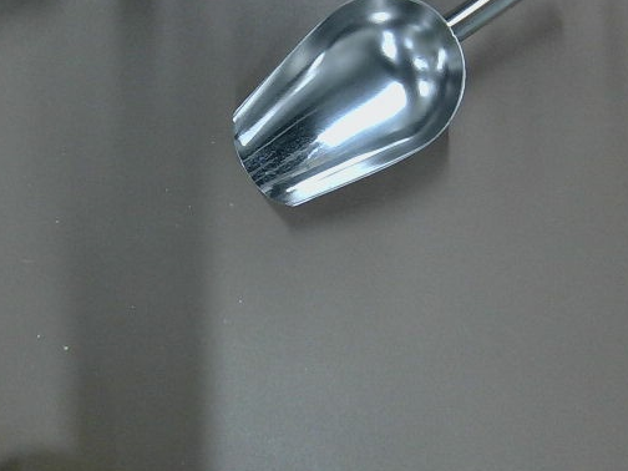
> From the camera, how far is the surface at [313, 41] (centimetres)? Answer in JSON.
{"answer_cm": 34.5}
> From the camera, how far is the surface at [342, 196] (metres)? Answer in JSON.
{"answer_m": 0.378}
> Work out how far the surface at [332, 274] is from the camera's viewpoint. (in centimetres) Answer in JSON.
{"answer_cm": 37.9}
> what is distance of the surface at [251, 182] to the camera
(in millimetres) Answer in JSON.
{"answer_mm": 376}
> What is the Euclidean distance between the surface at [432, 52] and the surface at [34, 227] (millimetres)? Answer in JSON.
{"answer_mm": 277}
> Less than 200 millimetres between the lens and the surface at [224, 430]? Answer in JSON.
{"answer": false}
